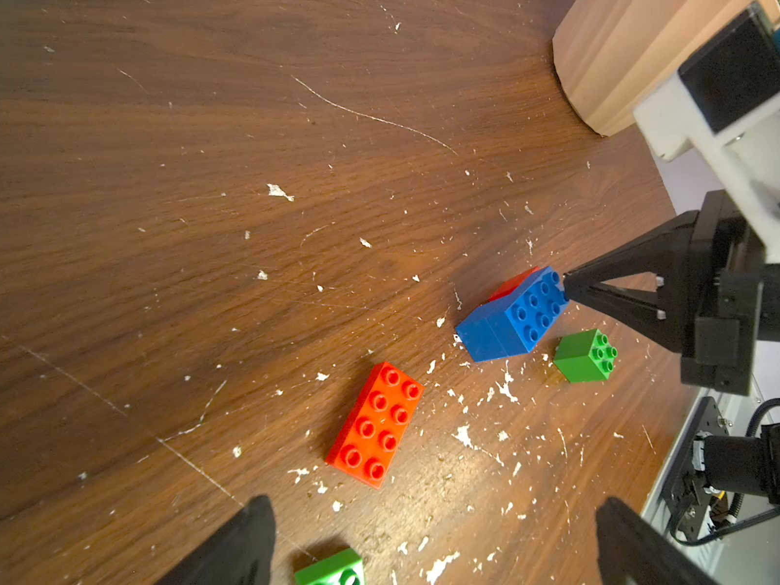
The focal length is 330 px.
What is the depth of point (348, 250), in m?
0.23
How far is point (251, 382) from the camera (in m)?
0.18
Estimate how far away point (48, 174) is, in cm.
15.4
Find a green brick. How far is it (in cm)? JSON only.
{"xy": [585, 354], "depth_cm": 28.6}
